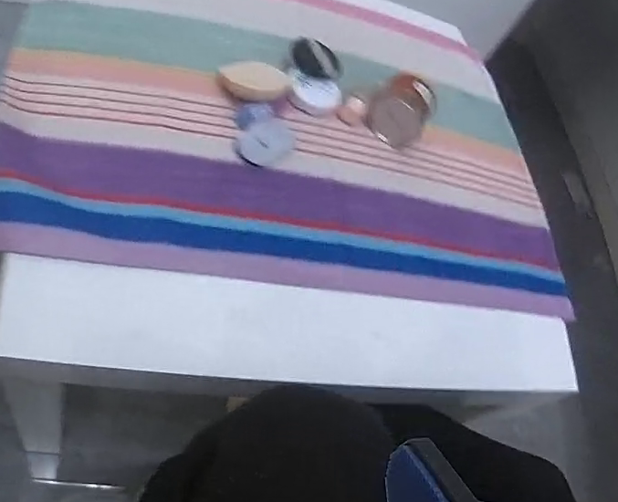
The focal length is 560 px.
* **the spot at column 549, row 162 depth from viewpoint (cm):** 159
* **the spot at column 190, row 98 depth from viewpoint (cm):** 49
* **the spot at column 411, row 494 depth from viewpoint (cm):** 11
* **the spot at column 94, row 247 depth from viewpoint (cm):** 38
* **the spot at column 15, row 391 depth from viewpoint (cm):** 41
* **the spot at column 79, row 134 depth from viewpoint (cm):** 42
